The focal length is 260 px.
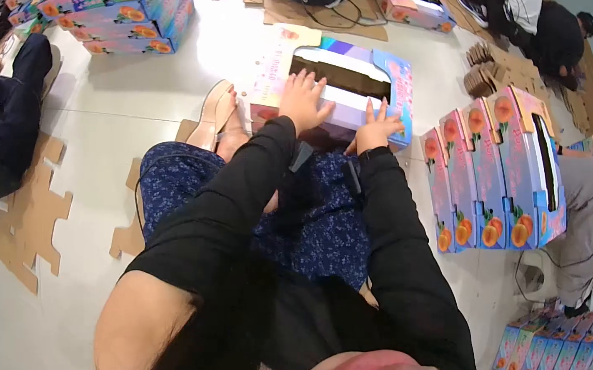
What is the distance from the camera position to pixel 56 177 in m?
0.561

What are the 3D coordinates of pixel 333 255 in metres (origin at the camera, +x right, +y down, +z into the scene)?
(0.076, 0.143, 0.501)

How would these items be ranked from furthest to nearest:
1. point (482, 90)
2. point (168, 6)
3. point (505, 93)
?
point (482, 90)
point (168, 6)
point (505, 93)

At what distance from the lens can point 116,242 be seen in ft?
1.903

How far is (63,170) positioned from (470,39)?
6.226ft

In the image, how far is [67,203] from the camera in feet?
1.850

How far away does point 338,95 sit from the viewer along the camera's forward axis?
0.563 m

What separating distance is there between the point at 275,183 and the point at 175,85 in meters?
0.540

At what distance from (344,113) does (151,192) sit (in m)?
0.458

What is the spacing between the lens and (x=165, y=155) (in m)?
0.483

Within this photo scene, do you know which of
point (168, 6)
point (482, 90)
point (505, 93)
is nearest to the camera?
point (505, 93)

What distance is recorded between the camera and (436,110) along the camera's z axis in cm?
85.8

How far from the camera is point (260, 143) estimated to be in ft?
1.342

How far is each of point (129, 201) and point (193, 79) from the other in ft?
1.430

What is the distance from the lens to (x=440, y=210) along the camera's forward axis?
2.369 feet

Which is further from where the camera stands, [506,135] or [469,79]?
[469,79]

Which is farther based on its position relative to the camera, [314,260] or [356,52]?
[356,52]

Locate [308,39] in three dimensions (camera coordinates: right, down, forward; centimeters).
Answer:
(3.5, -35.4, 55.4)

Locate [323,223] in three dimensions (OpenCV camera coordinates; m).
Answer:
(0.057, 0.082, 0.535)

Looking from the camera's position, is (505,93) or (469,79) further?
(469,79)

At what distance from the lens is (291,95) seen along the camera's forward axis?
1.691ft

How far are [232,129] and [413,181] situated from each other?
59.3 cm

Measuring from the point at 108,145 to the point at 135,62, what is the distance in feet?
1.020
